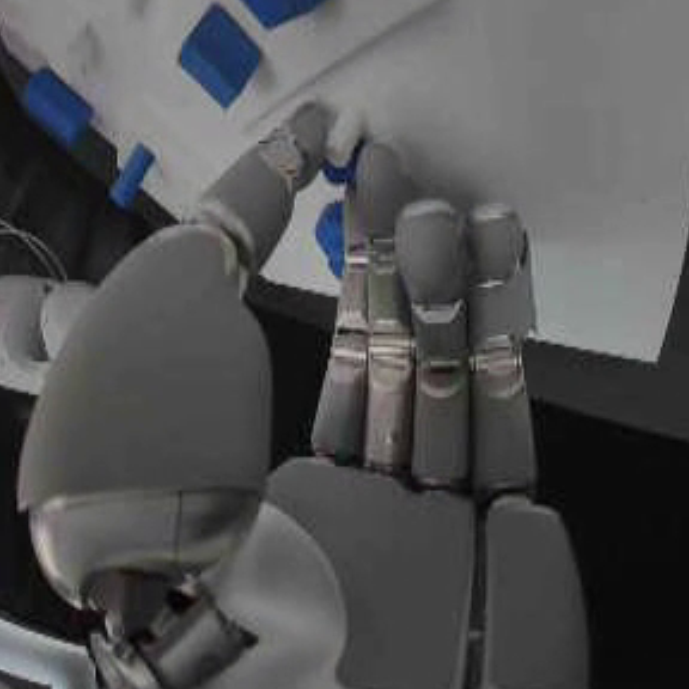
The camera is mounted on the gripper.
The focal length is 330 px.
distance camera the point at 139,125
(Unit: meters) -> roughly 0.164 m
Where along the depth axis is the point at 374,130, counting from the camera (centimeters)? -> roughly 10.6 cm
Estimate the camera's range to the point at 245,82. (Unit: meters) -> roughly 0.083 m
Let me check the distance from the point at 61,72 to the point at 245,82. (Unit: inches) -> roughly 8.8 in
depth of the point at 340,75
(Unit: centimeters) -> roughly 9.0 cm
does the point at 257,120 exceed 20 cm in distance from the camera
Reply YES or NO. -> NO
